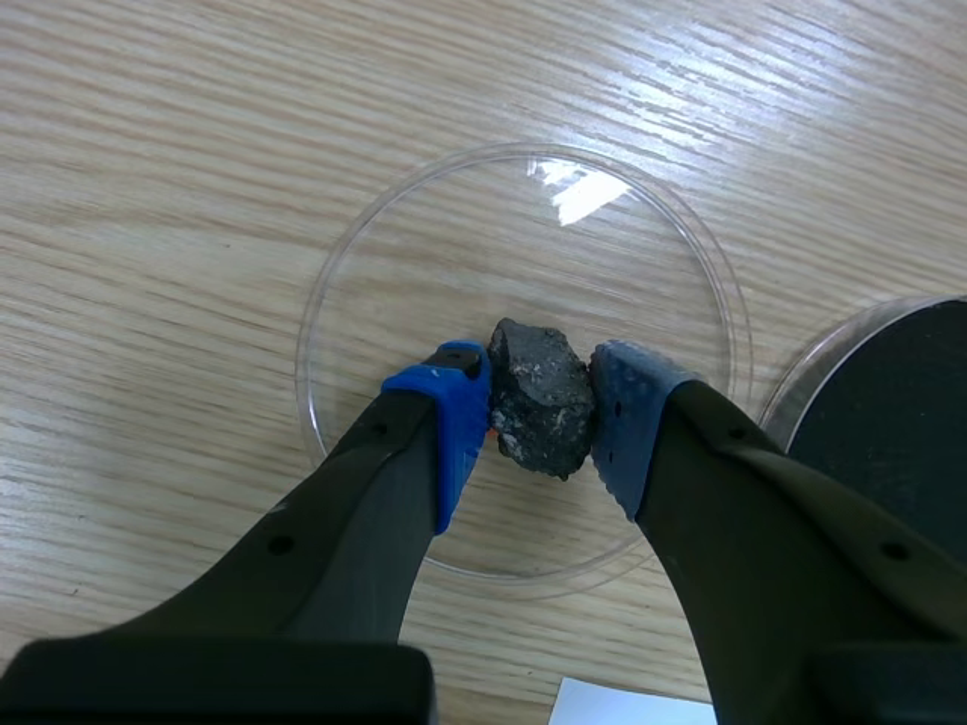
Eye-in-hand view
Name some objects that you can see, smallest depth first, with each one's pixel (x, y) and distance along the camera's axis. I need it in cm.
1. clear plastic petri dish: [590, 246]; 13.0 cm
2. round black container: [878, 405]; 13.9 cm

